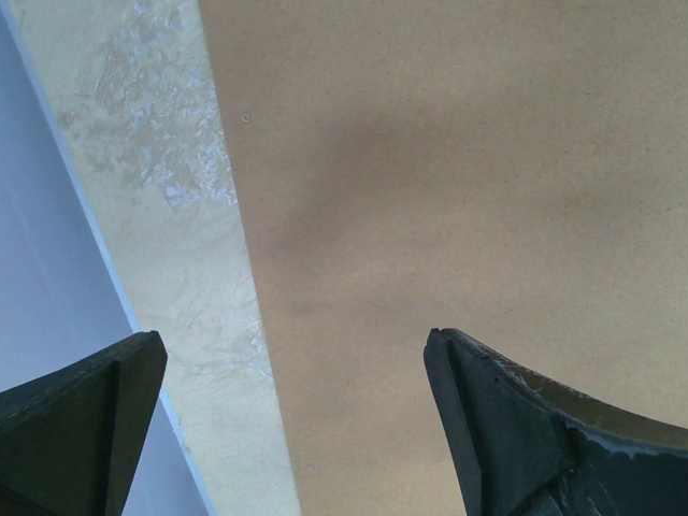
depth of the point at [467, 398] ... 0.123 metres.
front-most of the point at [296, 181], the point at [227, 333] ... The point at [296, 181].
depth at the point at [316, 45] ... 0.201 metres.
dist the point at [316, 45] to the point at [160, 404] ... 0.229 metres.
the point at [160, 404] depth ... 0.286 metres.
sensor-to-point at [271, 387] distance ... 0.262 metres.
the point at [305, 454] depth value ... 0.271 metres.
